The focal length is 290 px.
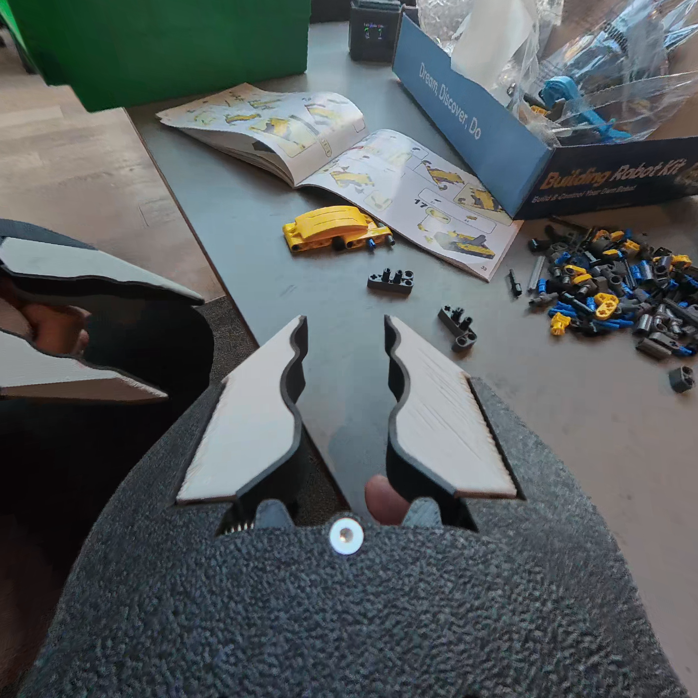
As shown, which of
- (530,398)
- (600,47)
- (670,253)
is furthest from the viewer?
(600,47)

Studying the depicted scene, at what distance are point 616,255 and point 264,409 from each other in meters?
0.295

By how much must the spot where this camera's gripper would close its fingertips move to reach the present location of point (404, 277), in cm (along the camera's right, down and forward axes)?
(3.9, -3.6, 5.1)

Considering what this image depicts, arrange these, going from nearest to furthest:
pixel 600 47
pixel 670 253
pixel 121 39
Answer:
pixel 670 253 < pixel 121 39 < pixel 600 47

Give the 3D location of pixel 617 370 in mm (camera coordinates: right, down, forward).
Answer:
(170, 14, 185)

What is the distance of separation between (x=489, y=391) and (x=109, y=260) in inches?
8.53

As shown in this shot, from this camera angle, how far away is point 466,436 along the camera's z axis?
76 mm

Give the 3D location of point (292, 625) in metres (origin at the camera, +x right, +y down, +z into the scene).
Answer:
(-0.008, 0.039, 0.042)

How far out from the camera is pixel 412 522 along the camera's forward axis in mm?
57

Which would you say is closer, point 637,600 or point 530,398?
point 637,600

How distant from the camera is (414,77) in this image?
1.158ft

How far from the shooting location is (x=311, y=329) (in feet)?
0.607

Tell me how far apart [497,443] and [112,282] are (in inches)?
8.31

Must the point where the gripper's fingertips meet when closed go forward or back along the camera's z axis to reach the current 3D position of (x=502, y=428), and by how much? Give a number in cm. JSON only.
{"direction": "back", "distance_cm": 7.5}

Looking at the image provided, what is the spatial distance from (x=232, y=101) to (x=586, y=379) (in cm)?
42.4

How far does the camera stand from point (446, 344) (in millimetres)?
186

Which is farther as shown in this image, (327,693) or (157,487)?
(157,487)

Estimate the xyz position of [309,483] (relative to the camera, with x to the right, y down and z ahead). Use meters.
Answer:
(-0.102, 0.346, 0.755)

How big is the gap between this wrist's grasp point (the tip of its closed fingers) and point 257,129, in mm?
218

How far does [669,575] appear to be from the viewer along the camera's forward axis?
0.131 m

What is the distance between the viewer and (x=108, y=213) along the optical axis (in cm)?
122.2

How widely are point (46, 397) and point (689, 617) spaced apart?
303mm

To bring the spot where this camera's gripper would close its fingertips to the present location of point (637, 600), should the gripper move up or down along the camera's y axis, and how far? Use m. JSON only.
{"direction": "down", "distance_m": 0.055}

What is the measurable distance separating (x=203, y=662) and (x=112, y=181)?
1860 millimetres

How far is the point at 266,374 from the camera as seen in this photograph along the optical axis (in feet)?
0.316

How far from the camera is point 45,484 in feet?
0.605

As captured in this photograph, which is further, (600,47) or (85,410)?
(600,47)
